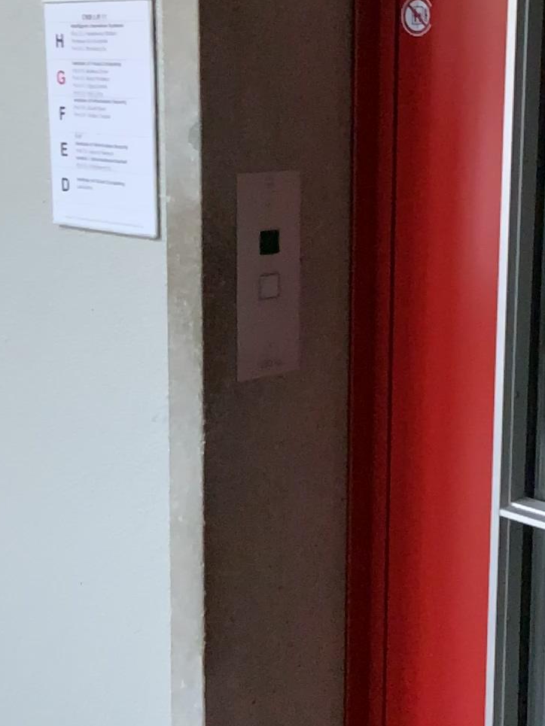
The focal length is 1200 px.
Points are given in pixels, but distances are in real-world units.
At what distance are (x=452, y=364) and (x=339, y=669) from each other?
1.60ft

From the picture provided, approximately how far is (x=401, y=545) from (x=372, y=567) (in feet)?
0.21

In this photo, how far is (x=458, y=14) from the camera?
4.72 feet

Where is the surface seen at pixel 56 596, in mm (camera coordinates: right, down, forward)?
(-311, 336, 1825)

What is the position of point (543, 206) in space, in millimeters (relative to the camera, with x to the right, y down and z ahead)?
(449, -259, 1964)

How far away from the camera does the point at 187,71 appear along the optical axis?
1404mm

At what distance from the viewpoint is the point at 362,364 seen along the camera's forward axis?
5.37 feet

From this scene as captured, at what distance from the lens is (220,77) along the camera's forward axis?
4.63 feet

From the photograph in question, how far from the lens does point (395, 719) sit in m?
1.75

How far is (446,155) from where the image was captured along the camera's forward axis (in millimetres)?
1482

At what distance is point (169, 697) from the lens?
1.65 m

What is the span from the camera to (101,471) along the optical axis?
5.57ft

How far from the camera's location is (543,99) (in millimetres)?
2002

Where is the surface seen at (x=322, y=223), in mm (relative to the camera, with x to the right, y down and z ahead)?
(65, -181, 1553)

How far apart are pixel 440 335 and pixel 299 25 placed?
43 centimetres
